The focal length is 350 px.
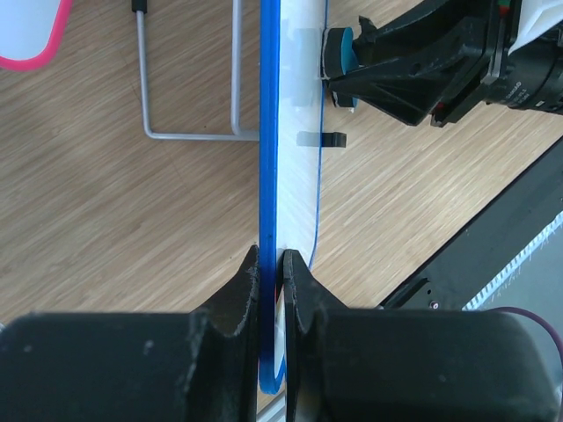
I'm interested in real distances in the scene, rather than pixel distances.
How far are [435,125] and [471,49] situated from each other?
0.09m

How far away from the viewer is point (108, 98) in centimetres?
25.6

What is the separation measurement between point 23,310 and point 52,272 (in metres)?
0.04

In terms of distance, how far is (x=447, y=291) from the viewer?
458 mm

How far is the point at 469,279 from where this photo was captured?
471 mm

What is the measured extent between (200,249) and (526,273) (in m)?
0.50

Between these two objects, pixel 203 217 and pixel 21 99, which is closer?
pixel 21 99

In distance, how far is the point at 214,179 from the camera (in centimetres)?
30.1

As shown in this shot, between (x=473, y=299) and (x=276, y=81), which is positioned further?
(x=473, y=299)

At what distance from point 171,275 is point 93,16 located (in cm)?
20.7

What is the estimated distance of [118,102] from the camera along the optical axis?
0.26 meters

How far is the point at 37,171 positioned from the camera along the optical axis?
24.7 cm

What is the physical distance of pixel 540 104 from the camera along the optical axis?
0.23 metres

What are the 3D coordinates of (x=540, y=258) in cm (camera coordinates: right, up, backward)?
(40.4, -7.2, -53.4)

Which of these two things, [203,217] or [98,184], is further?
[203,217]

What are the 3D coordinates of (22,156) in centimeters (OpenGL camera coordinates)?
(-18.4, 4.0, -24.1)

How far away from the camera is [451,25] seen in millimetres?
238
